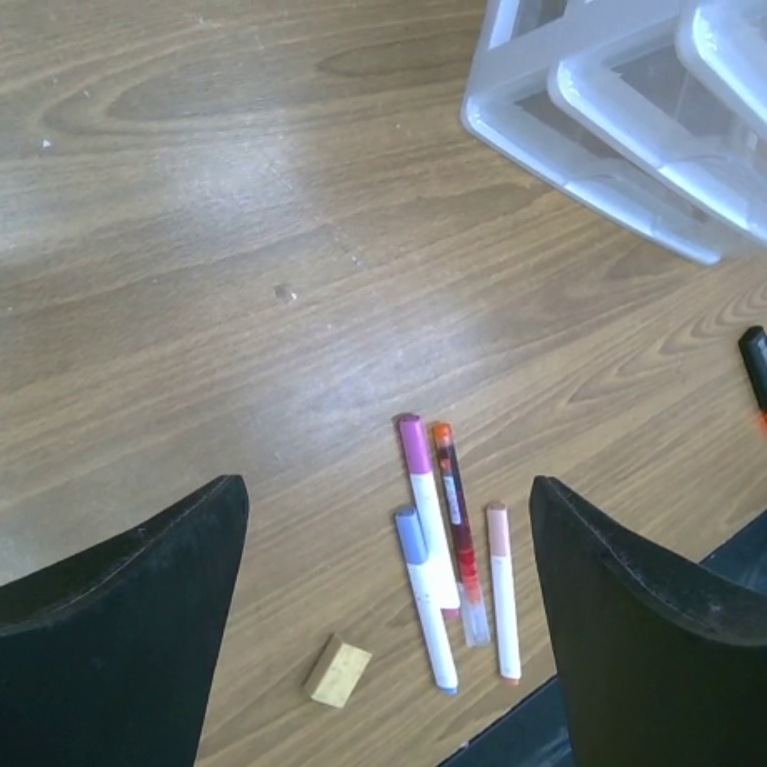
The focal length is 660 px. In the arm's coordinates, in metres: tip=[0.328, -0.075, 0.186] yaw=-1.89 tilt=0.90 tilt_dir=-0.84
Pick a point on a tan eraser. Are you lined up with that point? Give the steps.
Tan eraser: at (330, 684)
Going straight down, the gripper lands at: (197, 410)
Offset right in the image ≈ 0.060 m
Offset up in the image ≈ -0.148 m
Image right, in the arm's axes = (cos(yaw), sin(yaw)) = (cos(-1.89), sin(-1.89)) = (-0.314, -0.949)
Image up, in the arm's axes = (-sin(yaw), cos(yaw)) = (0.949, -0.314)
Move = offset right * image right + offset up * image up = 0.060 * (-0.314, -0.949) + (-0.148) * (0.949, -0.314) = (-0.159, -0.010) m
Goal = tip + move = (0.328, -0.075) + (-0.159, -0.010) = (0.169, -0.085) m
Length of the move = sqrt((-0.159)^2 + (-0.010)^2) = 0.159 m
Lined up (within 0.02 m)? 0.159 >= 0.02, so no
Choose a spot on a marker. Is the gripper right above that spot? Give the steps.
Marker: at (416, 557)
Going straight down, the gripper lands at: (197, 410)
Offset right in the image ≈ 0.113 m
Offset up in the image ≈ -0.089 m
Image right, in the arm's axes = (cos(yaw), sin(yaw)) = (cos(-1.89), sin(-1.89)) = (-0.314, -0.949)
Image up, in the arm's axes = (-sin(yaw), cos(yaw)) = (0.949, -0.314)
Move = offset right * image right + offset up * image up = 0.113 * (-0.314, -0.949) + (-0.089) * (0.949, -0.314) = (-0.120, -0.079) m
Goal = tip + move = (0.328, -0.075) + (-0.120, -0.079) = (0.208, -0.154) m
Length of the move = sqrt((-0.120)^2 + (-0.079)^2) = 0.144 m
Lined up (within 0.02 m)? 0.144 >= 0.02, so no
